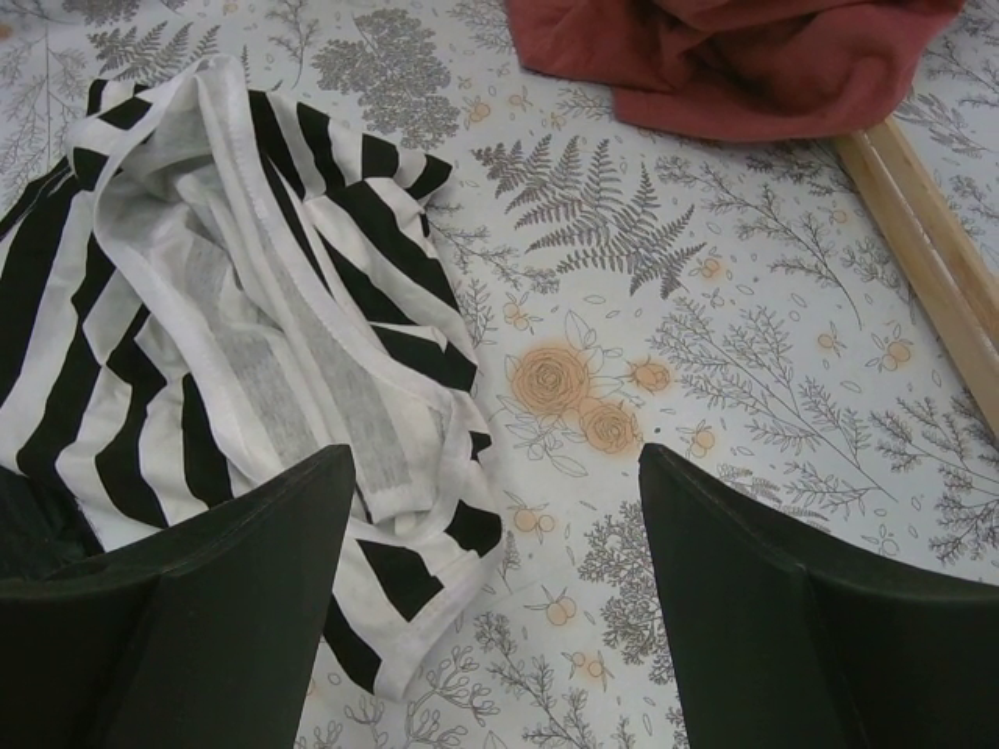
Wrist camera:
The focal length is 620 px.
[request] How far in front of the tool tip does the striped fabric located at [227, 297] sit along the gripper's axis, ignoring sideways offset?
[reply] 140 millimeters
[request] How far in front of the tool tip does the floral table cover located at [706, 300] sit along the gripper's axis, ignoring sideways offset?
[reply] 188 millimeters
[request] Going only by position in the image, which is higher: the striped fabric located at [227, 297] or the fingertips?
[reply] the striped fabric located at [227, 297]
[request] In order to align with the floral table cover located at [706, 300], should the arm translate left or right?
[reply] right
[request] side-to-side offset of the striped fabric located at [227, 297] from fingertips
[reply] left by 132 millimeters
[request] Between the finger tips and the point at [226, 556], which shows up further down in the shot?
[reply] the point at [226, 556]
